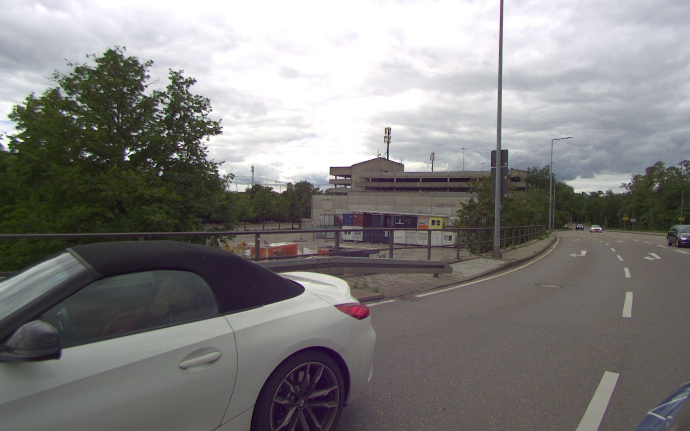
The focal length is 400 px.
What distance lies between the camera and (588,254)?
18174mm

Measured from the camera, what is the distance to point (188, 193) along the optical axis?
17.2m

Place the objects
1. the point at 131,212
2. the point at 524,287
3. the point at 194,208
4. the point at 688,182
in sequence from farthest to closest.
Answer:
the point at 688,182 > the point at 194,208 > the point at 131,212 > the point at 524,287

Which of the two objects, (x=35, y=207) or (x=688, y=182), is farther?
(x=688, y=182)

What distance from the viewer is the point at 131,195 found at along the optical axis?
17.2 m

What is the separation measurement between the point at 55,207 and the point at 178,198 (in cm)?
529

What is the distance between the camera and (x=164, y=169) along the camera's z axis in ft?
60.4

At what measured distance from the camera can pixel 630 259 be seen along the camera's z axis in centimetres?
1596

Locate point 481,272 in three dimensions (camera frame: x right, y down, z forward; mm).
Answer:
(3781, 1521, 11088)

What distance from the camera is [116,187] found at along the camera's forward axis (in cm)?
1436

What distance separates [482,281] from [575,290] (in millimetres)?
1995

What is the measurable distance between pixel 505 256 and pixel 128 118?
15316mm

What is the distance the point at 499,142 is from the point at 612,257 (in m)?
7.49

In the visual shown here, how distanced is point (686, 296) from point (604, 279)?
2.45 metres

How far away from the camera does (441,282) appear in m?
9.22

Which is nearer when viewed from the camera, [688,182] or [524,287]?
[524,287]

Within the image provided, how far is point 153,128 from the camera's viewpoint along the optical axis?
17863mm

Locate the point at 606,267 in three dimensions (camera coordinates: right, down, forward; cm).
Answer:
(866, 167, 1335)

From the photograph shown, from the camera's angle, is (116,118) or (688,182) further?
(688,182)

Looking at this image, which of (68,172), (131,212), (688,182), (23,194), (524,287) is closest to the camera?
(524,287)

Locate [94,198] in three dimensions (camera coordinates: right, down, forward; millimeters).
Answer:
(-9695, -644, 15316)

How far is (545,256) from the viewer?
57.0 ft

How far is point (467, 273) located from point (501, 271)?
1.93 m
